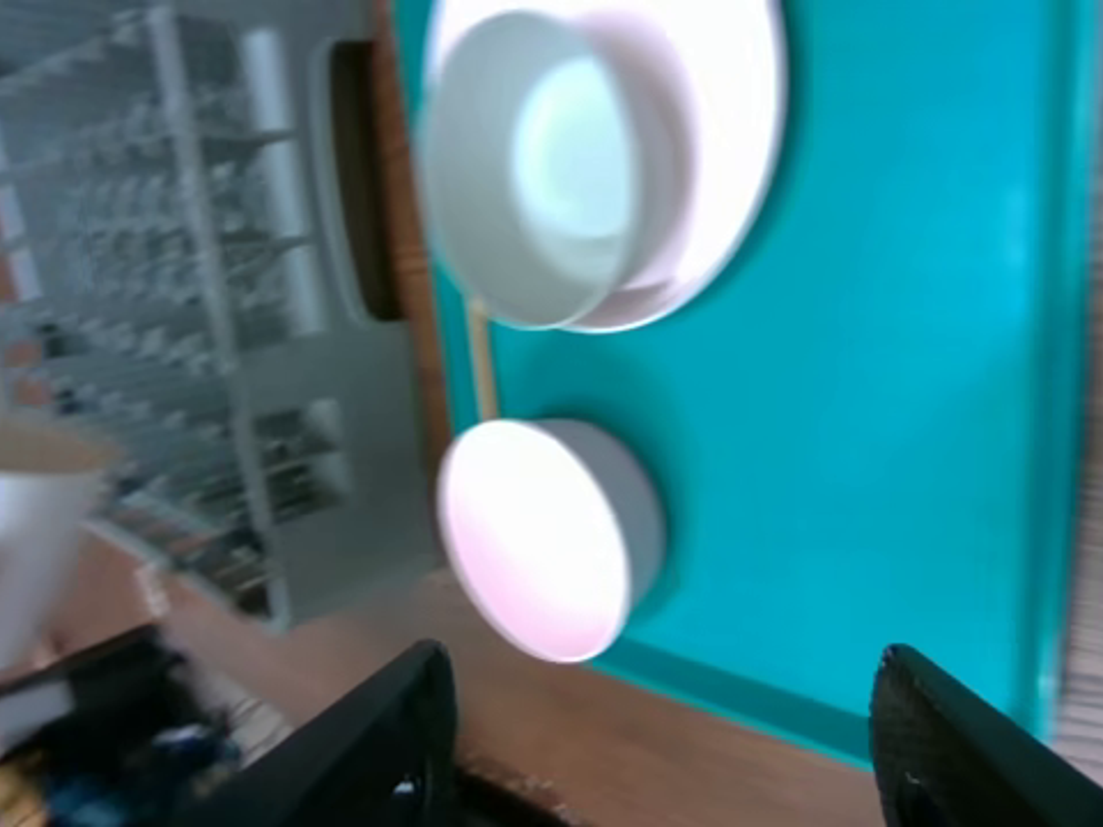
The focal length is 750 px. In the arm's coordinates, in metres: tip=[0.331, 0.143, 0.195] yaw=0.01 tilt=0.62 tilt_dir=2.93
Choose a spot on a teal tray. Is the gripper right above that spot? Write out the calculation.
Teal tray: at (842, 410)
Spot straight below the gripper: (1001, 373)
Offset right in the image ≈ -0.055 m
Offset up in the image ≈ -0.023 m
Image right, in the arm's axes = (cos(yaw), sin(yaw)) = (cos(0.01), sin(0.01)) = (1.000, 0.010)
Image up, in the arm's axes = (-sin(yaw), cos(yaw)) = (-0.010, 1.000)
Move = offset right · image right + offset up · image up = -0.055 · (1.000, 0.010) + (-0.023) · (-0.010, 1.000) = (-0.055, -0.024) m
Target = tip + move = (0.331, 0.143) + (-0.055, -0.024) = (0.276, 0.119) m
Length of the move = √((-0.055)² + (-0.024)²) = 0.060 m
Lined up (within 0.02 m)? 0.060 ≥ 0.02, so no
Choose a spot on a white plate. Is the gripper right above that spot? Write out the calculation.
White plate: at (704, 47)
Spot straight below the gripper: (1001, 373)
Offset right in the image ≈ -0.116 m
Offset up in the image ≈ 0.110 m
Image right, in the arm's axes = (cos(yaw), sin(yaw)) = (cos(0.01), sin(0.01)) = (1.000, 0.010)
Image up, in the arm's axes = (-sin(yaw), cos(yaw)) = (-0.010, 1.000)
Move = offset right · image right + offset up · image up = -0.116 · (1.000, 0.010) + 0.110 · (-0.010, 1.000) = (-0.117, 0.109) m
Target = tip + move = (0.331, 0.143) + (-0.117, 0.109) = (0.214, 0.252) m
Length of the move = √((-0.117)² + 0.109²) = 0.160 m
Lined up (within 0.02 m)? 0.160 ≥ 0.02, so no
